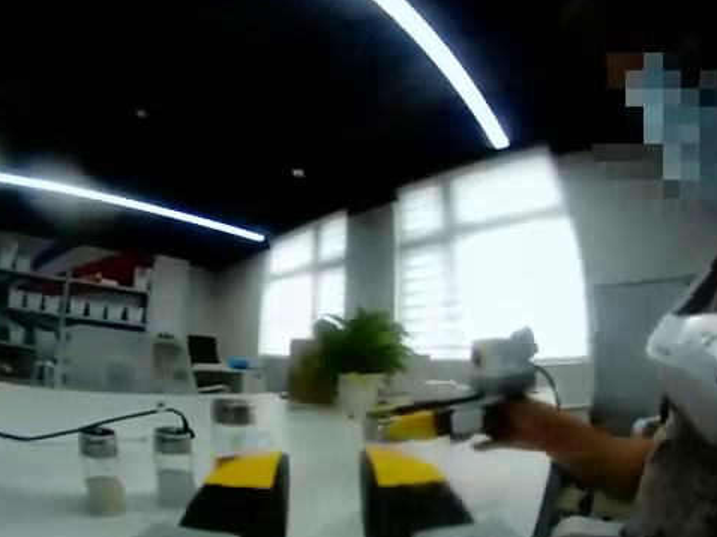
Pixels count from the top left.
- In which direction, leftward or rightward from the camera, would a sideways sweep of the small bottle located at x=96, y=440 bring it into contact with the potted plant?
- rightward
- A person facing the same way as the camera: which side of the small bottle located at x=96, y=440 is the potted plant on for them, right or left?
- right
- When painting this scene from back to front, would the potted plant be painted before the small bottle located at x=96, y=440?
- yes
